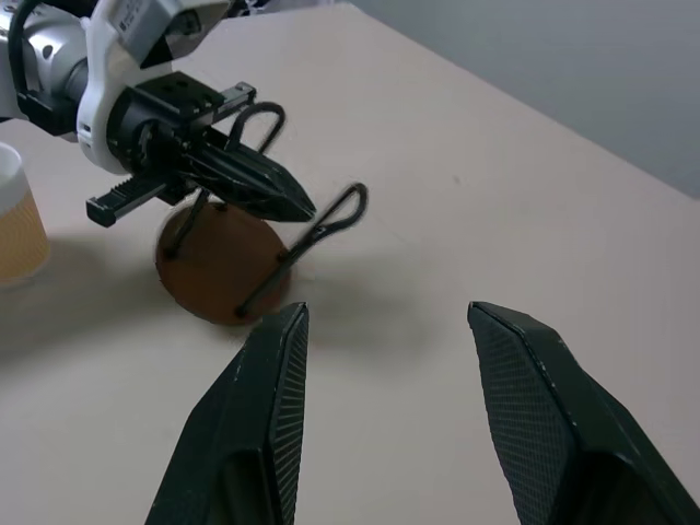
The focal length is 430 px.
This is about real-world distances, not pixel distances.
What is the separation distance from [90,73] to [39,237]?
14.7 centimetres

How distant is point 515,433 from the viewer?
7.7cm

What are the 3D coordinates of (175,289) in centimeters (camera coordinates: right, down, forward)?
(-12.2, 1.9, 31.1)

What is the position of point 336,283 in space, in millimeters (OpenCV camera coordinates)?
(-7, 17, 351)

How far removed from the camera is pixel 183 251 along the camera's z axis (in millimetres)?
331

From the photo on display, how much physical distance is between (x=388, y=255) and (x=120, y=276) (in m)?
0.218

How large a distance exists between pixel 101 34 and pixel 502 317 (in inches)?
8.78

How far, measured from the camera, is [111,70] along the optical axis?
0.213m

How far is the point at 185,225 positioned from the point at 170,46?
14.3 centimetres

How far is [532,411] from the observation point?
7.1cm

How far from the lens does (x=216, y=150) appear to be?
0.789 feet

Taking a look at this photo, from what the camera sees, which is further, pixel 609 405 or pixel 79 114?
pixel 79 114

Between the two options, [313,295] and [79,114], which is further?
[313,295]

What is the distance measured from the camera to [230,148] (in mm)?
246

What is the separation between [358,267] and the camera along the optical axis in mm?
367

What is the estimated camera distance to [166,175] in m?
0.243

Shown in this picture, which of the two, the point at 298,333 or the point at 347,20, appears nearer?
the point at 298,333
